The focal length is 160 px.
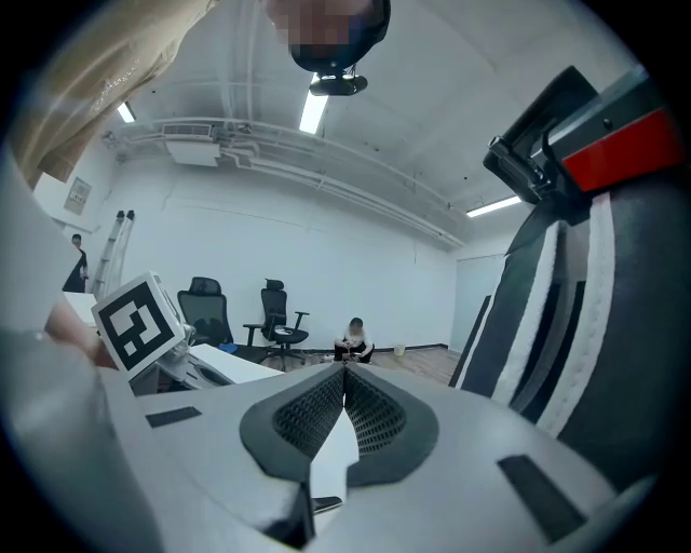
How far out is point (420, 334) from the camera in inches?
146.64

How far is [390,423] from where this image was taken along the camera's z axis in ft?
0.191

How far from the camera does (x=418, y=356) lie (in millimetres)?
3181

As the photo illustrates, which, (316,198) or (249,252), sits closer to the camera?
(249,252)

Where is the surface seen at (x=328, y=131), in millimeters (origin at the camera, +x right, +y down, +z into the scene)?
(-290, -2676, 2276)

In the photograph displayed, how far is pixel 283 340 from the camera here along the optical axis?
2091 millimetres

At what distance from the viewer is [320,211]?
2.853m

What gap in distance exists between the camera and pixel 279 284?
2.463 m

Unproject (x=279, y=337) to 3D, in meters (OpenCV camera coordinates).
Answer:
(-0.907, 0.769, 2.085)

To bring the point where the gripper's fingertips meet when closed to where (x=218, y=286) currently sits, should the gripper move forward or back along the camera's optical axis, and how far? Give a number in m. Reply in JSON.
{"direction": "forward", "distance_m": 1.359}

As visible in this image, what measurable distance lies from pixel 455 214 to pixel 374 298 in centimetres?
331.9

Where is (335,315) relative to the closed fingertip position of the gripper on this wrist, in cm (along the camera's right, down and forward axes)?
(-17.2, 57.1, 280.4)

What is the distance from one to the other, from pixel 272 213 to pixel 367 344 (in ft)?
8.760

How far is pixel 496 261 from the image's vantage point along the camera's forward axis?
3.094m

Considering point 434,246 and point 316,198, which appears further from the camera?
point 434,246

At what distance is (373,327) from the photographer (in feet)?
10.571

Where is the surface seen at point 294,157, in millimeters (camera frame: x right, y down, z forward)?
(-916, -2244, 2441)

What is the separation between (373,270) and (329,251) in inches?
38.06

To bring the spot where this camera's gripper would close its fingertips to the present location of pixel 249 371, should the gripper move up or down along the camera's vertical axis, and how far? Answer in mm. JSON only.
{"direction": "down", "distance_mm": 258}

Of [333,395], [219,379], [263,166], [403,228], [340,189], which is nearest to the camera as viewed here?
[333,395]

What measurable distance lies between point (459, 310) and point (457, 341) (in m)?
0.848

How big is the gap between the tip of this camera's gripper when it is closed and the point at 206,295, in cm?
186.2

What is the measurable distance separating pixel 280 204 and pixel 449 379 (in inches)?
159.73

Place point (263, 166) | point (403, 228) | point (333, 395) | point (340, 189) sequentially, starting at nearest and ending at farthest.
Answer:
point (333, 395), point (263, 166), point (340, 189), point (403, 228)

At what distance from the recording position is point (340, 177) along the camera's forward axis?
2812 millimetres

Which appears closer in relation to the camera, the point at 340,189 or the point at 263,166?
the point at 263,166

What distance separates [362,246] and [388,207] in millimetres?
940
